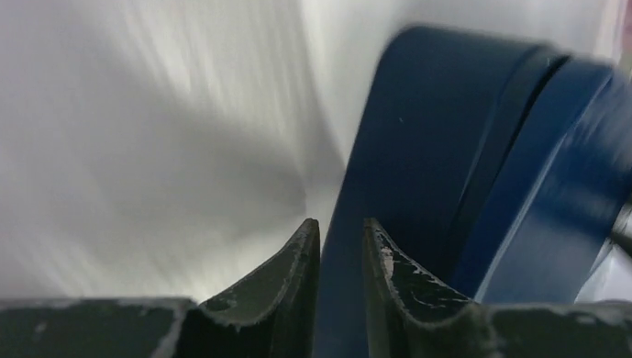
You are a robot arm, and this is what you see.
Input: Range to the surface at [96, 94]?
Output: 3.8 inches
Input: I need the actual distance from the surface at [276, 290] to the surface at [462, 218], not the on-screen one.
Output: 2.6 inches
Input: Measure the straight-line distance from the surface at [470, 166] to the surface at [265, 98].
Output: 2.6 inches
Input: What's the depth to the surface at [265, 98]?
Output: 4.8 inches
Input: The surface at [470, 166] vs the surface at [276, 290]: is the first one nearer the camera?
Output: no
